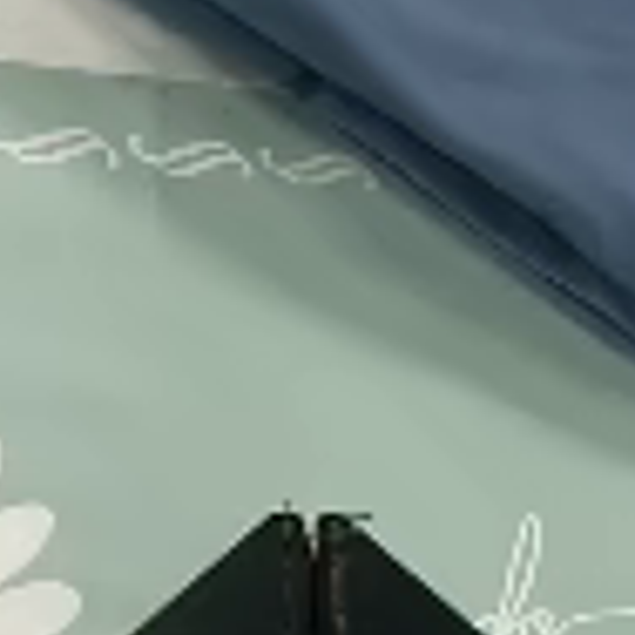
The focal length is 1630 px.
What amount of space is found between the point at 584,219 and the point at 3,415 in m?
0.16

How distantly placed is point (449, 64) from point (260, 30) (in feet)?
0.16

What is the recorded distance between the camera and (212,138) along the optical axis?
15.54 inches

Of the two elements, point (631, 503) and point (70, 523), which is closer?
point (70, 523)

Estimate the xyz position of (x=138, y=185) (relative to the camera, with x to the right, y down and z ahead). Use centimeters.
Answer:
(-4.2, -3.1, 38.3)

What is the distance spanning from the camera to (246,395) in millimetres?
388

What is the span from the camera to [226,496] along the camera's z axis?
1.251 feet

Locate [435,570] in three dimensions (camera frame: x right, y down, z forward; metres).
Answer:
(0.030, 0.063, 0.406)

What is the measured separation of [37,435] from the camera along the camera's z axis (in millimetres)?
361

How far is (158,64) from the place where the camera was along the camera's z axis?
0.39 meters

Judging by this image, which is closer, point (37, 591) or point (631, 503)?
point (37, 591)

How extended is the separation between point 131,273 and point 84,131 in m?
0.04

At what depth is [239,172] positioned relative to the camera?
397 millimetres

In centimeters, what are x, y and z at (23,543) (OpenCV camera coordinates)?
(-6.4, 5.0, 35.6)

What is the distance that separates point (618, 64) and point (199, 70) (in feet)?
0.37

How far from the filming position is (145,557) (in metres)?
0.37

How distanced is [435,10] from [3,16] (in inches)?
4.16

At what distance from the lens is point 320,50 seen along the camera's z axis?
1.285ft

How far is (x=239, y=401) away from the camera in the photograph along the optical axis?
0.39 m

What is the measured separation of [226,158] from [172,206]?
20 mm
